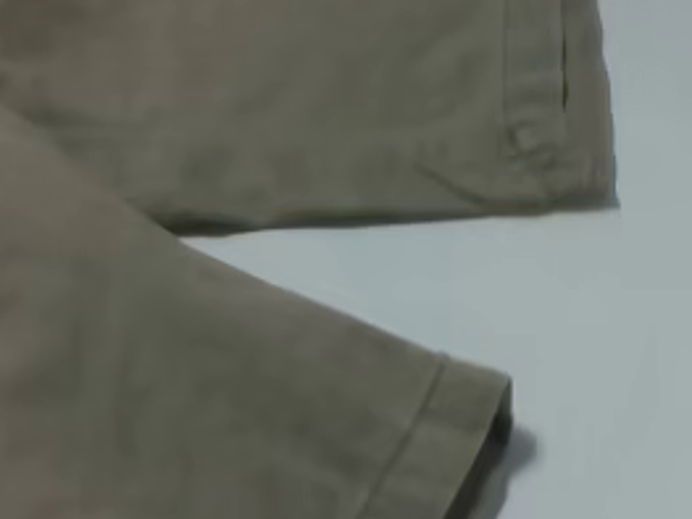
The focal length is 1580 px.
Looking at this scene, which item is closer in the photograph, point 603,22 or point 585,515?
point 585,515

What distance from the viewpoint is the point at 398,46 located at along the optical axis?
559 mm

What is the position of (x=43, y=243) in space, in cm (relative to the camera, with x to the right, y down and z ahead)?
(-8.7, -0.4, 45.5)

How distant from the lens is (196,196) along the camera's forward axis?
1.641ft

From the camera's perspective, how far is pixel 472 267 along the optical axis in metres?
0.497

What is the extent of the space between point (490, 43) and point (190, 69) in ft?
0.355

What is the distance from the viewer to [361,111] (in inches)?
21.08

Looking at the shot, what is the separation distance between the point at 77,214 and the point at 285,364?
7.7 centimetres

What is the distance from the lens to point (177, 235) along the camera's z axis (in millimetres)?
500

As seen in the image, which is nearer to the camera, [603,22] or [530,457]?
[530,457]

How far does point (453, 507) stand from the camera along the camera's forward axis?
43.2 centimetres

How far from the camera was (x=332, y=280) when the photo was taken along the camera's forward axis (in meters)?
0.490

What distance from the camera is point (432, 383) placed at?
447 millimetres

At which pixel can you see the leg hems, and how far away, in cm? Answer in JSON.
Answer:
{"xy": [422, 470], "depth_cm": 43.1}

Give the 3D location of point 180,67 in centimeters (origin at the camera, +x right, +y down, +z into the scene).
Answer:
(-5.6, -6.5, 53.8)

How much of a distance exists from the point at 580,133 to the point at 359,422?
0.156 m

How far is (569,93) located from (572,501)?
0.169 meters

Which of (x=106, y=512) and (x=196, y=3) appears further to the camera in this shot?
(x=196, y=3)
